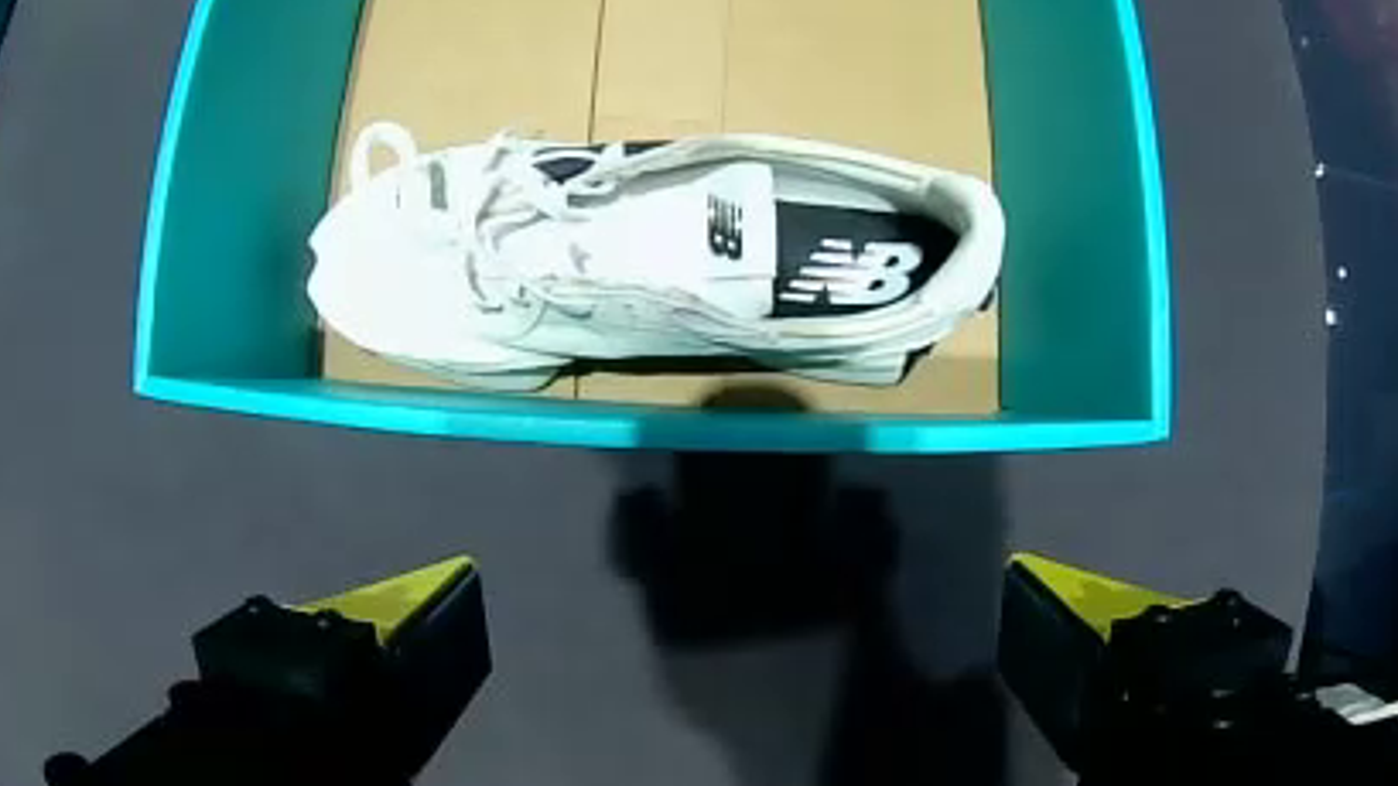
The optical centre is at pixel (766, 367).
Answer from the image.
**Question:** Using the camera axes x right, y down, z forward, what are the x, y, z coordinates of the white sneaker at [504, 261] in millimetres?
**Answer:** [-88, -20, 258]

